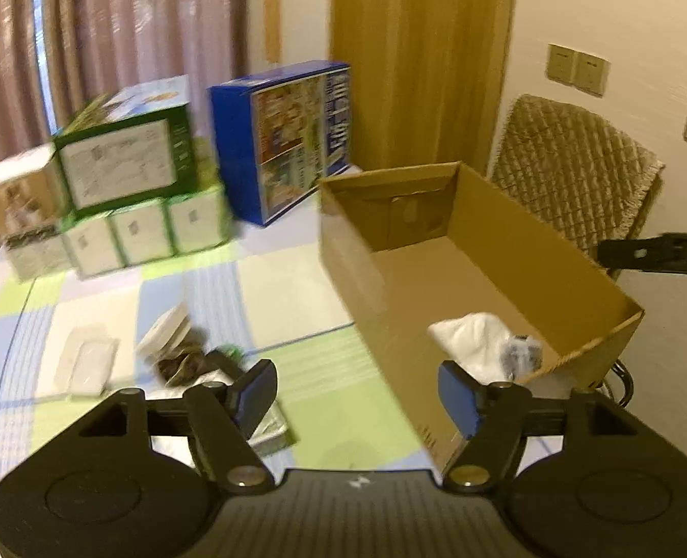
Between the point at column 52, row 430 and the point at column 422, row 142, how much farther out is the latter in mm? 587
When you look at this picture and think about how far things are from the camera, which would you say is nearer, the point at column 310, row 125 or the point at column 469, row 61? point at column 310, row 125
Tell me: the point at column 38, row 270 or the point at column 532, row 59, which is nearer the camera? point at column 38, row 270
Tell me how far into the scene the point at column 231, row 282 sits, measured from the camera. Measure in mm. 502
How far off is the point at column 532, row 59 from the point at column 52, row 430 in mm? 1162
